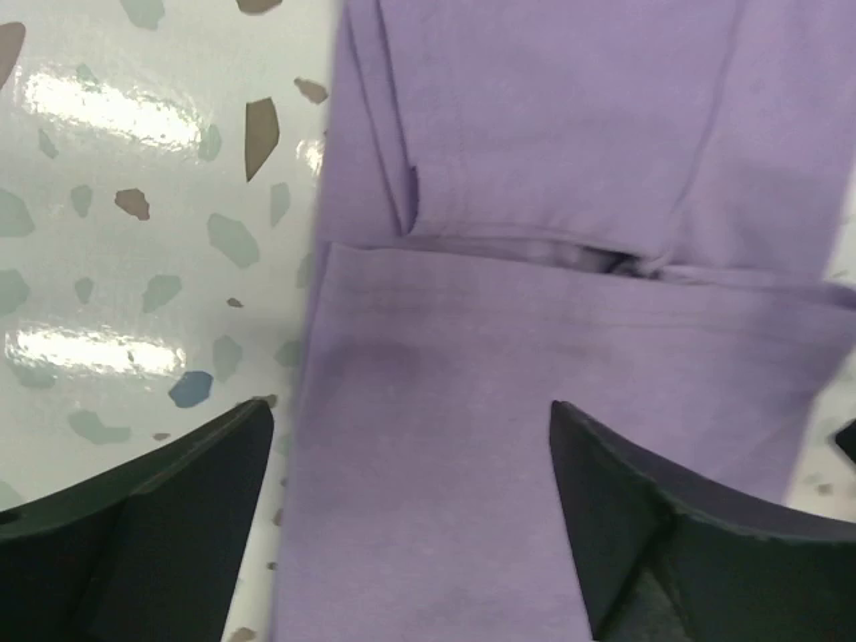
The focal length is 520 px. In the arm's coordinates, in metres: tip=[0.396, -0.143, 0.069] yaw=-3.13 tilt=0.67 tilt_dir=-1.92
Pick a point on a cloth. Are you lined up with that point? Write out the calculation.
Cloth: at (581, 194)
Spot straight below the gripper: (374, 356)
Error right in the picture ≈ 0.085 m
Error up in the picture ≈ 0.062 m
Picture right, in the arm's axes = (cos(yaw), sin(yaw)) = (cos(-3.13), sin(-3.13)) = (-1.000, -0.012)
Picture up, in the arm's axes = (-sin(yaw), cos(yaw)) = (0.012, -1.000)
Move = error right · picture right + error up · picture up = 0.085 · (-1.000, -0.012) + 0.062 · (0.012, -1.000) = (-0.084, -0.063) m
Target = tip + move = (0.396, -0.143) + (-0.084, -0.063) = (0.312, -0.206) m
Length of the move = √((-0.084)² + (-0.063)²) = 0.105 m
Lined up (within 0.02 m)? 0.105 ≥ 0.02, so no
